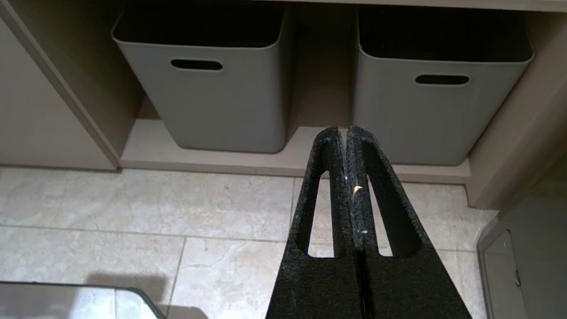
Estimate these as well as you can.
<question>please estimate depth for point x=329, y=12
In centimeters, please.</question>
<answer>Maybe 92.2 cm.</answer>
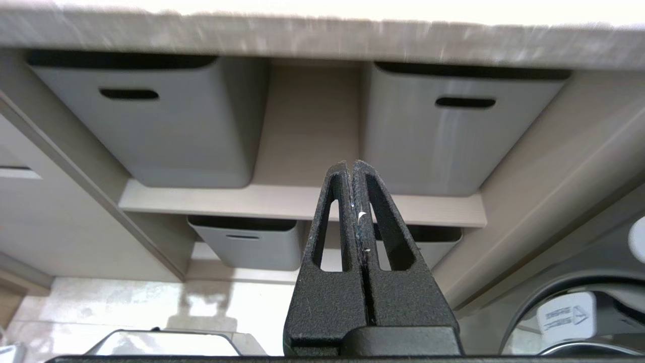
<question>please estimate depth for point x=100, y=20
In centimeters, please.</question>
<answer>Maybe 25.4 cm.</answer>
